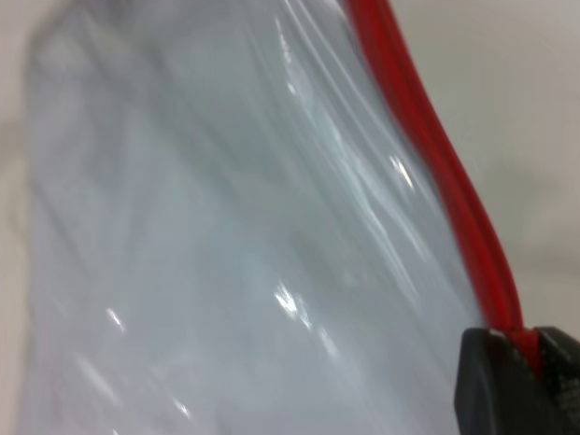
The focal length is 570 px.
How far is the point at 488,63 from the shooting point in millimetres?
262

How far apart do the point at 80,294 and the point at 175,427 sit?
8.8cm

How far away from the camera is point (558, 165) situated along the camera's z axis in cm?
22.5

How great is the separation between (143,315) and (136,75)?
5.70 inches

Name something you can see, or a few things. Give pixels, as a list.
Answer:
- red strip (442, 161)

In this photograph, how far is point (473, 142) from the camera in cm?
24.3

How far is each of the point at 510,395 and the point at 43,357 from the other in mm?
232

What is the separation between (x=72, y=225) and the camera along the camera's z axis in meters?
0.302

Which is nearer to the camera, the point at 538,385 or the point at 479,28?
the point at 538,385

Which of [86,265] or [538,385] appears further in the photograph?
[86,265]

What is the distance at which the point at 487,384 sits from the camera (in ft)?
0.386

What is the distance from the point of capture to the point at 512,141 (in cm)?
23.7

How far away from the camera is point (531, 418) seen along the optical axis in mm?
93

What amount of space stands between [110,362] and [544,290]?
185 mm

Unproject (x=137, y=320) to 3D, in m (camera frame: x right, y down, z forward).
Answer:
(-0.071, 0.048, 0.266)

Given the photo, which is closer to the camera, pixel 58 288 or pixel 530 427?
pixel 530 427

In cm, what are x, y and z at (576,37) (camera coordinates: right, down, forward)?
(12.6, -7.9, 25.3)

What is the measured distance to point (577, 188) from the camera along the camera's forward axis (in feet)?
0.712
